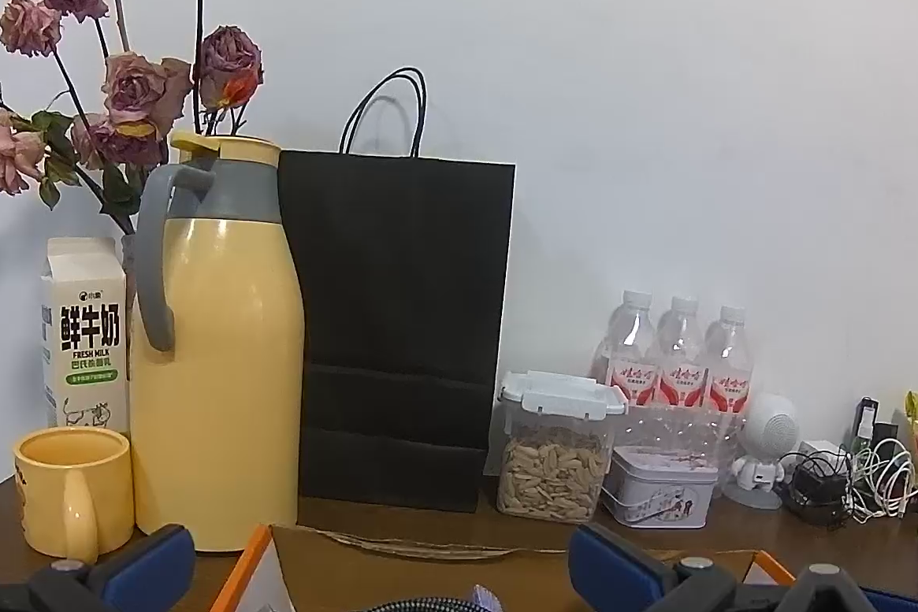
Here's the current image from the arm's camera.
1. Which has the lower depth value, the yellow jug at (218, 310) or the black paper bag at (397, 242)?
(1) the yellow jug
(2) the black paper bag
1
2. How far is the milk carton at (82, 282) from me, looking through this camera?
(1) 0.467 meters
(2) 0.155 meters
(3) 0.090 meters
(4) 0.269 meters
1
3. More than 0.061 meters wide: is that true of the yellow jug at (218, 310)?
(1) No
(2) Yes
2
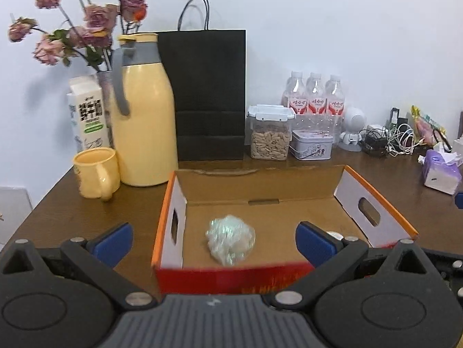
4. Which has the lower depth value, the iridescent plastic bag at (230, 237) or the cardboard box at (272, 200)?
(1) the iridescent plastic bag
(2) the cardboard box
1
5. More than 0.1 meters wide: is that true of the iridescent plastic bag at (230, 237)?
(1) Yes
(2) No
2
